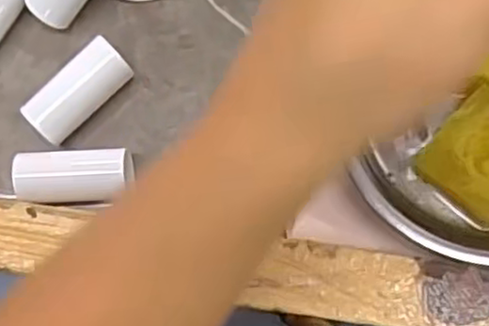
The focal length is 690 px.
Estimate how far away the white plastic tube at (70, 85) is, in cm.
28.8
